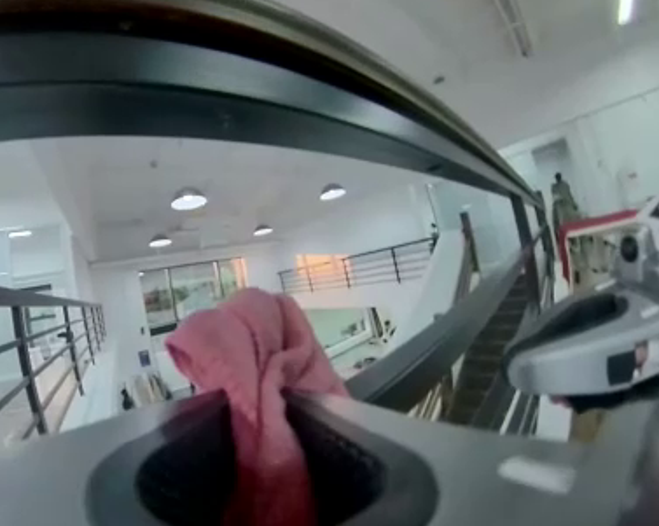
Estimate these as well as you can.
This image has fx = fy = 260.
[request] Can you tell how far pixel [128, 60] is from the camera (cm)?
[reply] roughly 6.2cm
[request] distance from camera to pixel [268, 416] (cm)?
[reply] roughly 9.8cm
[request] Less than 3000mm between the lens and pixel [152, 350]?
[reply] no
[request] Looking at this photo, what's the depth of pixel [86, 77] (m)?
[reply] roughly 0.054m
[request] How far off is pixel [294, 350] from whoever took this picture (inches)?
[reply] roughly 4.6in
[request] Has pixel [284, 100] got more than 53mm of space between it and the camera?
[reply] yes
